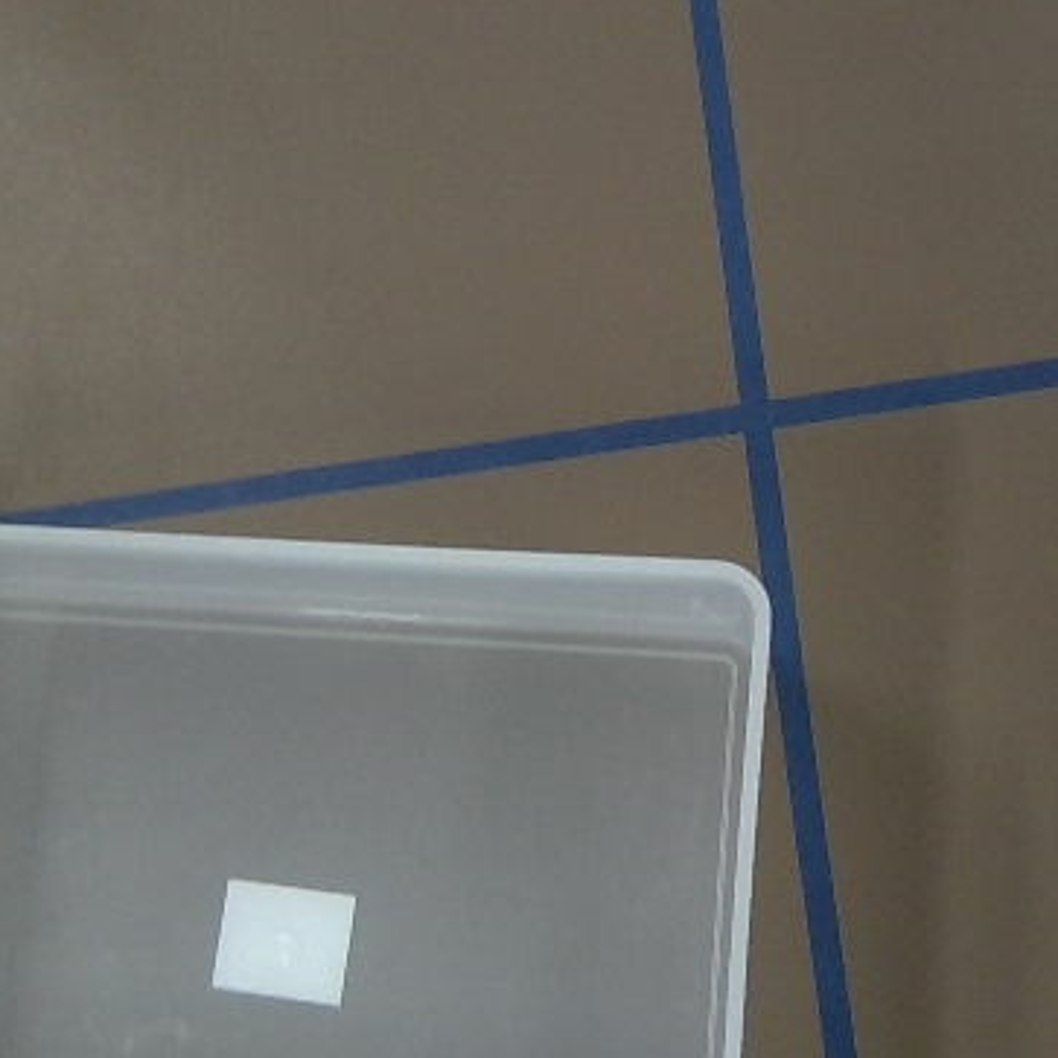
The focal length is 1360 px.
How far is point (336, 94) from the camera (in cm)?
51.0
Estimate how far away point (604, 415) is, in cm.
47.7
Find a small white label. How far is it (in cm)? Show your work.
Position in the image: (281, 948)
Edges: (219, 933), (349, 951)
Span in pixels = √((349 − 219)² + (951 − 933)²) = 131 px
Actual span ≈ 4.6 cm
Depth = focal length × actual span ÷ span in pixels = 1360 × 4.6 ÷ 131 = 47.8 cm
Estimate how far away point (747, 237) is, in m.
0.482
